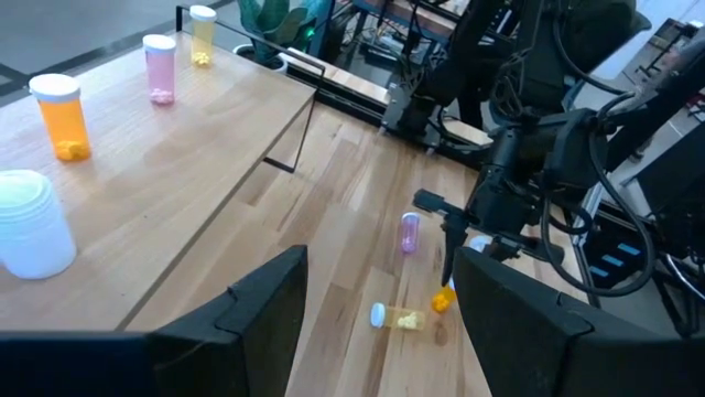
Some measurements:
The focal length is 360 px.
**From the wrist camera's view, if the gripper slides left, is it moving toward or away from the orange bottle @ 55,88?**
Toward.

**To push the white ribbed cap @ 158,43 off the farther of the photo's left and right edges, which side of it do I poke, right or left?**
Left.

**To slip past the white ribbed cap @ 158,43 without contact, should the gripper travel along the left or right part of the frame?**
Right.

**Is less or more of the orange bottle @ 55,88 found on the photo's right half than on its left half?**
Less.

